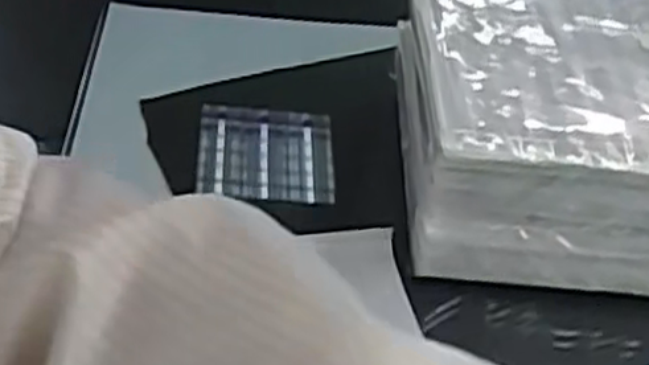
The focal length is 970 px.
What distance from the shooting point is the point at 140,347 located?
27.7 centimetres

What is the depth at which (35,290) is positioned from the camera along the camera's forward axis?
0.983 feet

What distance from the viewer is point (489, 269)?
51.4 centimetres

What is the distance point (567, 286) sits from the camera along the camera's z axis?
521 millimetres

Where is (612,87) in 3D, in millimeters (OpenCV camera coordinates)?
(151, -49, 518)

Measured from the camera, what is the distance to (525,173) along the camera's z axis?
18.59 inches

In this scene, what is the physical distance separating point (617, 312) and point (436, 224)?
0.119m

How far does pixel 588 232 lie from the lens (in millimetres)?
497

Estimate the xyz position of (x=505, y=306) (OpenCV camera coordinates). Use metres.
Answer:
(0.098, 0.067, 0.529)

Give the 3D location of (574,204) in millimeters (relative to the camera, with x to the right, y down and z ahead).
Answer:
(122, 11, 483)

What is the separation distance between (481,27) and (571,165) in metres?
0.132

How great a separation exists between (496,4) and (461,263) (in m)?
0.165

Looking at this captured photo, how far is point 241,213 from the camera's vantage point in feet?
1.014

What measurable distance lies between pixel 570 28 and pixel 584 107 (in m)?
0.057

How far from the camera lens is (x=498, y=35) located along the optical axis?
21.89 inches

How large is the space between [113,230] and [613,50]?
1.124 feet

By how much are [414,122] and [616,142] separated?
10.5 cm

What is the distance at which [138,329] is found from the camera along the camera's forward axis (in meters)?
0.281
